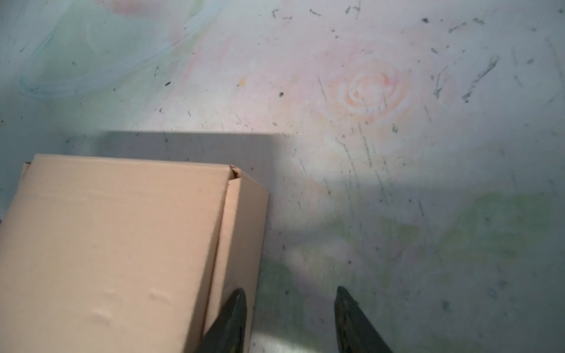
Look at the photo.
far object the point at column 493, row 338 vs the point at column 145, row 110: point at column 145, row 110
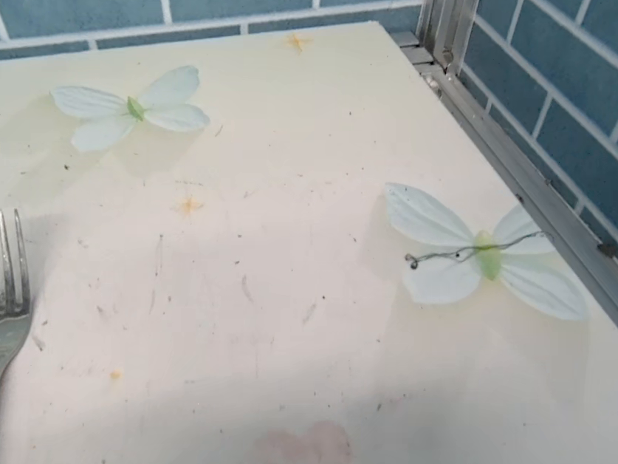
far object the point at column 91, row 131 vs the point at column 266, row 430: point at column 91, row 131
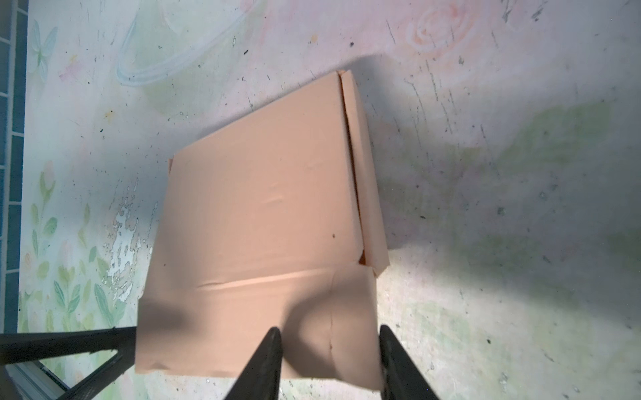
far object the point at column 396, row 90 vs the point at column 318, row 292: point at column 396, row 90
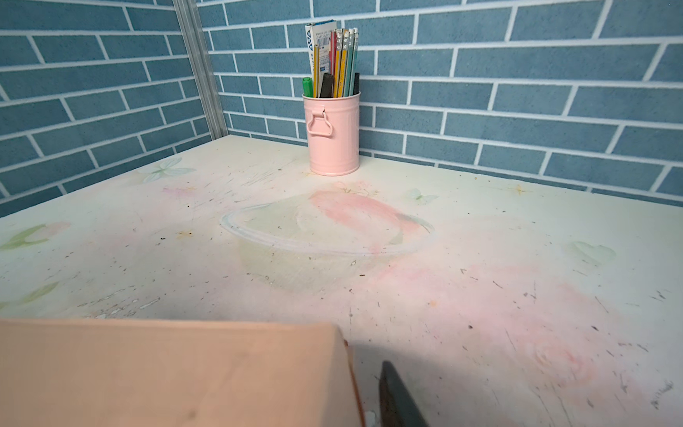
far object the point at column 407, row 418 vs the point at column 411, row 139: point at column 411, row 139
